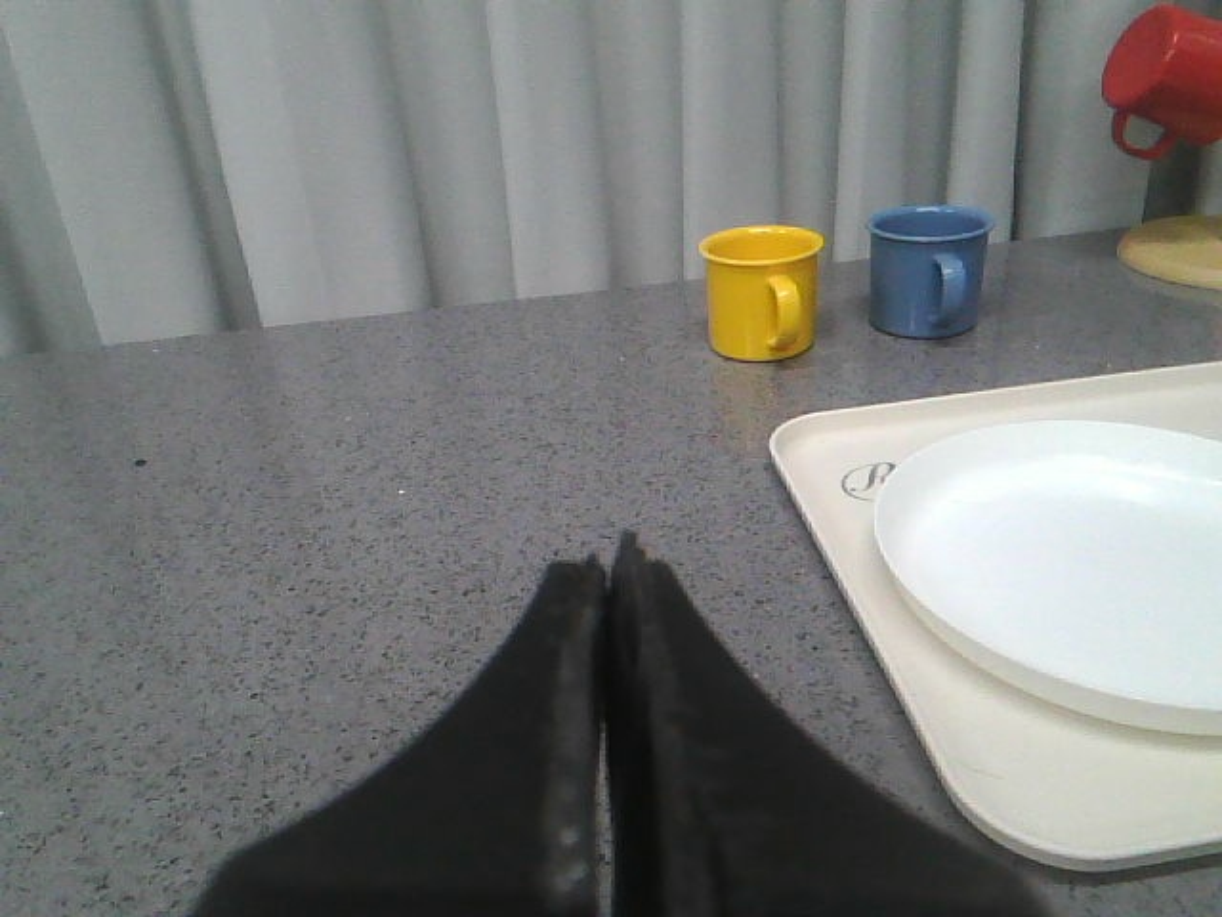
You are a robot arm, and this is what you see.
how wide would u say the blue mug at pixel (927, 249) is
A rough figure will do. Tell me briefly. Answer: It's about 66 millimetres across.
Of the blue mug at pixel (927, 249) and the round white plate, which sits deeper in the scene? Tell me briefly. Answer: The blue mug is more distant.
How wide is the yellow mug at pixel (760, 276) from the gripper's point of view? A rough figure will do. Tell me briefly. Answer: Somewhere near 66 millimetres.
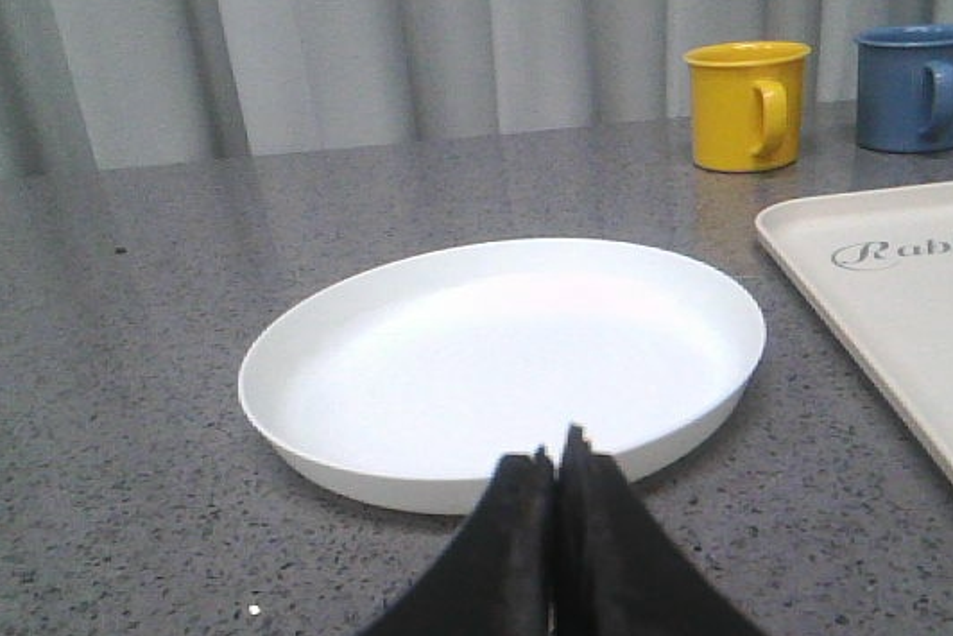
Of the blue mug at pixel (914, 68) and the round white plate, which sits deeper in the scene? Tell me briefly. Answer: The blue mug is more distant.
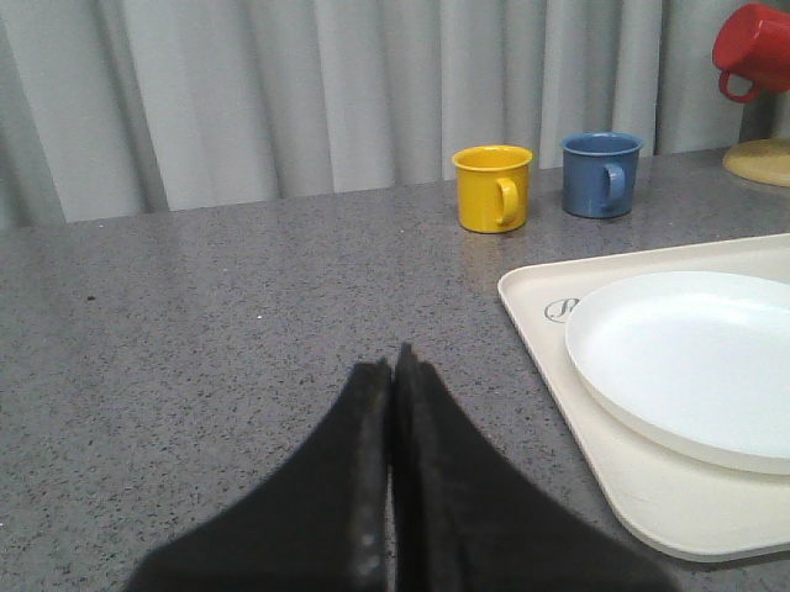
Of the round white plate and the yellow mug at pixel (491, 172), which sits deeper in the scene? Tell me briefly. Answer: The yellow mug is more distant.
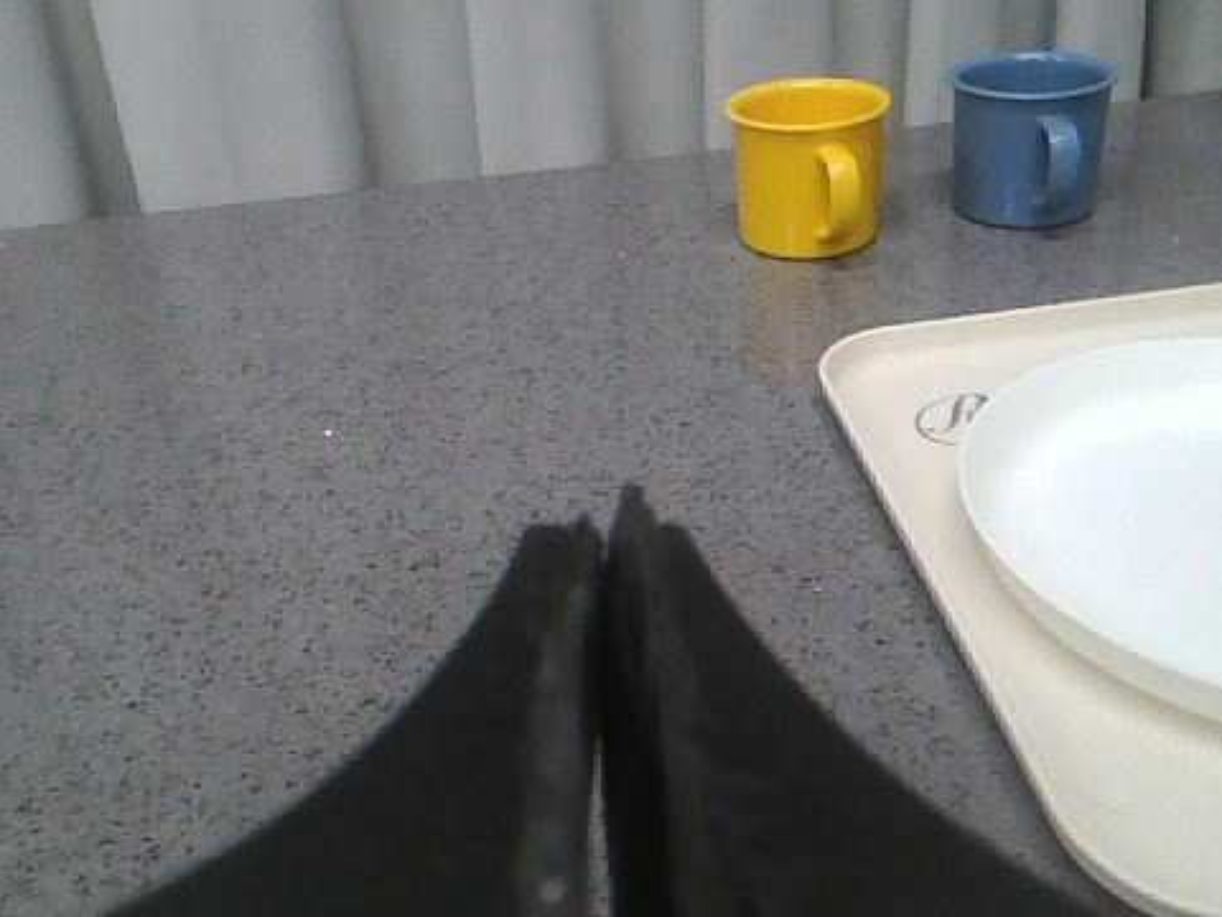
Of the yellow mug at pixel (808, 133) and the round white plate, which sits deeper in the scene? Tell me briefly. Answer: The yellow mug is more distant.
